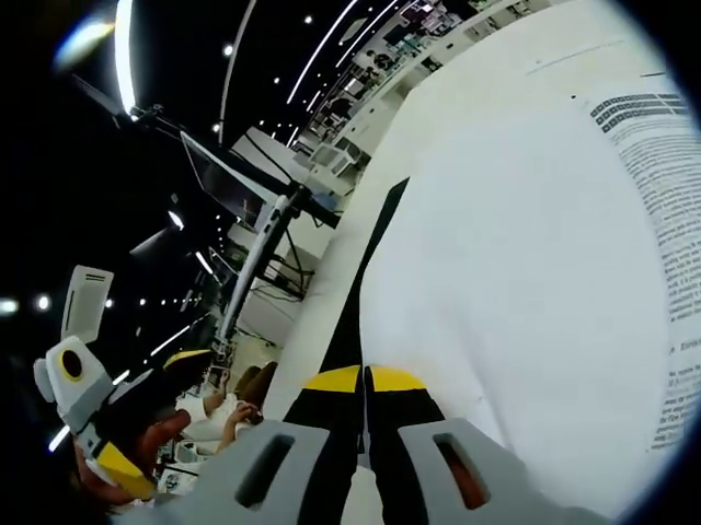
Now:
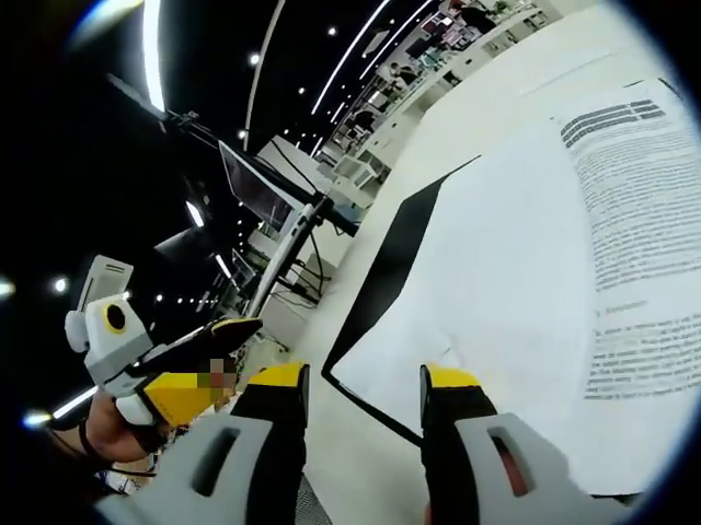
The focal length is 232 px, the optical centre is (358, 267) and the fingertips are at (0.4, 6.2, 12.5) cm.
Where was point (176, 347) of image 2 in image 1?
[136, 386]
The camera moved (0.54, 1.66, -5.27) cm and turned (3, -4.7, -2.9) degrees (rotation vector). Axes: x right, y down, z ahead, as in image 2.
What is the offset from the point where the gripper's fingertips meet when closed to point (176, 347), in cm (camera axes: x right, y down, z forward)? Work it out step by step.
Same point in image 1: (136, 386)
Lens distortion: too large to triangulate
Depth by eye: about 15.2 cm
Right of the camera: about -16.4 cm
Down from the camera: about 7.2 cm
From the fingertips = (right, down, depth) - fingertips = (-16.4, 7.2, 15.2) - (0.4, 6.2, 12.5) = (-16.8, 1.0, 2.7) cm
Between the fingers? no
